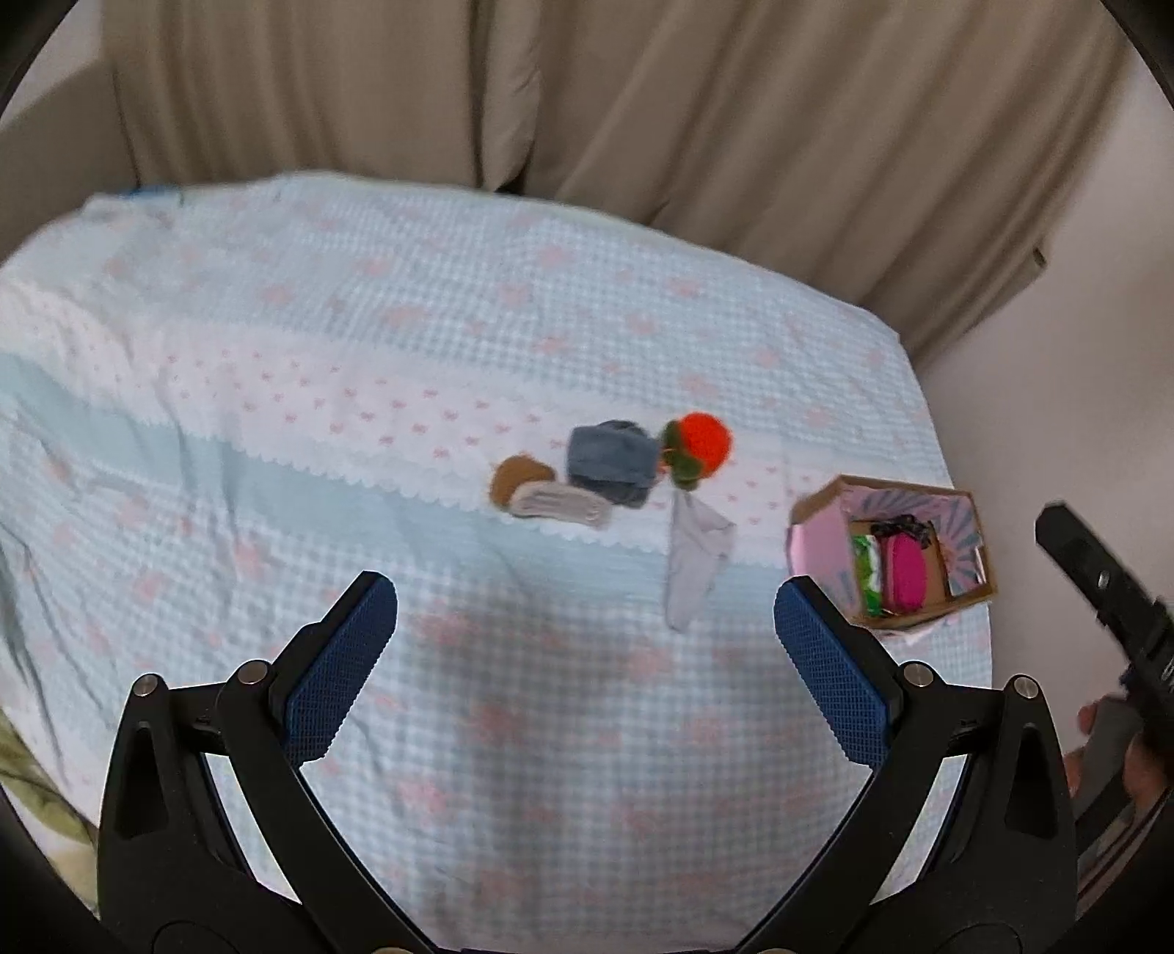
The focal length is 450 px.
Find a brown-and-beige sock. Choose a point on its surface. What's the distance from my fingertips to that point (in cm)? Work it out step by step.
Where the fingertips would meet: at (586, 573), depth ≈ 13.1 cm
Brown-and-beige sock: at (538, 493), depth ≈ 42.1 cm
Ahead = object depth - fingertip depth = 42.1 - 13.1 = 29.0 cm
Right of the fingertips ≈ -4.5 cm
Down from the fingertips ≈ 0.1 cm
Total distance = √(ahead² + right² + down²) = √(29.0² + (-4.5)² + 0.1²) = 29.3 cm
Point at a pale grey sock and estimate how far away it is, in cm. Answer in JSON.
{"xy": [693, 563], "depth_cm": 43.6}
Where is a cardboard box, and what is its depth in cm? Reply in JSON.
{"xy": [968, 528], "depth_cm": 49.2}
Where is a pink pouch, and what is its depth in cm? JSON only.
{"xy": [905, 572], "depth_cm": 45.8}
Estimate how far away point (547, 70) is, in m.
0.51
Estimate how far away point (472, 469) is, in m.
0.43
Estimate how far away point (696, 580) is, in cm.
42.7
